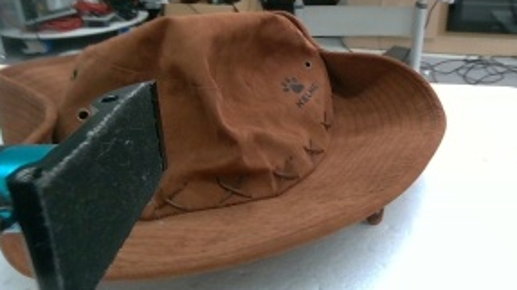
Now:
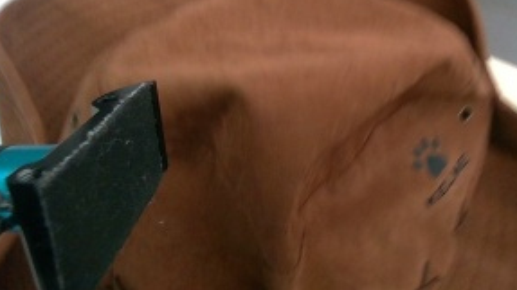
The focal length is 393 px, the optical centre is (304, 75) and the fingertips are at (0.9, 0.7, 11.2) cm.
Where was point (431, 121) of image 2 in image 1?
[288, 69]
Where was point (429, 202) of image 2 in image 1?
[299, 104]
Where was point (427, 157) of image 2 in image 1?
[291, 85]
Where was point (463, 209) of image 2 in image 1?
[326, 113]
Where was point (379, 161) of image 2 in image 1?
[262, 88]
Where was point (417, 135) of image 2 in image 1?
[281, 76]
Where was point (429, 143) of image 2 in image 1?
[290, 79]
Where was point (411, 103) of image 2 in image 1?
[271, 57]
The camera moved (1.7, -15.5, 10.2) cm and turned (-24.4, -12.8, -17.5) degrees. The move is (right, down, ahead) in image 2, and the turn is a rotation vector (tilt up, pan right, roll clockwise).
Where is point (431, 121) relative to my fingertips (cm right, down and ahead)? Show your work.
In image 1: (288, 69)
Lens distortion: small
Without the rotation = (288, 69) rotated by (24.4, 12.8, 17.5) degrees = (411, -101)
Shift in y = -101 - 121 = -222 px
Pixels from centre = -101 - 75 = -176 px
Depth = (focal length * move down - pixels from centre * move ahead) / shift = (393 * (-15.5) - (-176) * 10.2) / (-222) = (-6091.5 - (-1795.2)) / (-222) = -4296.3 / (-222) = 19.4 cm
Right of the camera = (x - centre x) * depth / focal length = (431 - 304) * 19.4 / 393 = 6.3 cm
Down from the camera = (y - centre y) * depth / focal length = (121 - 75) * 19.4 / 393 = 2.3 cm
From the fingertips = (right, down, depth) - fingertips = (6.3, 2.3, 19.4) - (0.9, 0.7, 11.2) = (5.4, 1.6, 8.2) cm
Between the fingers? no
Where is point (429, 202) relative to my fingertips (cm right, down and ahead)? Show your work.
In image 1: (299, 104)
Lens distortion: small
Without the rotation = (299, 104) rotated by (24.4, 12.8, 17.5) degrees = (409, -57)
Shift in y = -57 - 202 = -259 px
Pixels from centre = -57 - 75 = -132 px
Depth = (focal length * move down - pixels from centre * move ahead) / shift = (393 * (-15.5) - (-132) * 10.2) / (-259) = (-6091.5 - (-1346.4)) / (-259) = -4745.1 / (-259) = 18.3 cm
Right of the camera = (x - centre x) * depth / focal length = (429 - 304) * 18.3 / 393 = 5.8 cm
Down from the camera = (y - centre y) * depth / focal length = (202 - 75) * 18.3 / 393 = 5.9 cm
From the fingertips = (right, down, depth) - fingertips = (5.8, 5.9, 18.3) - (0.9, 0.7, 11.2) = (4.9, 5.2, 7.1) cm
Between the fingers? no
